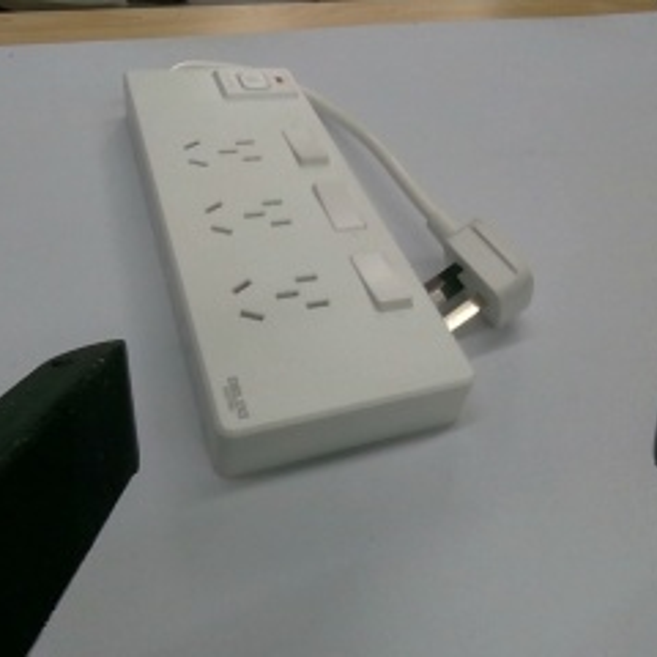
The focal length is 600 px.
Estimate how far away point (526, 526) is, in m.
0.187
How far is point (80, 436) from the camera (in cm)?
8.0
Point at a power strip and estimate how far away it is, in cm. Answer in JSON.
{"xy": [286, 275], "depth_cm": 21.1}
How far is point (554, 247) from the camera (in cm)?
29.0
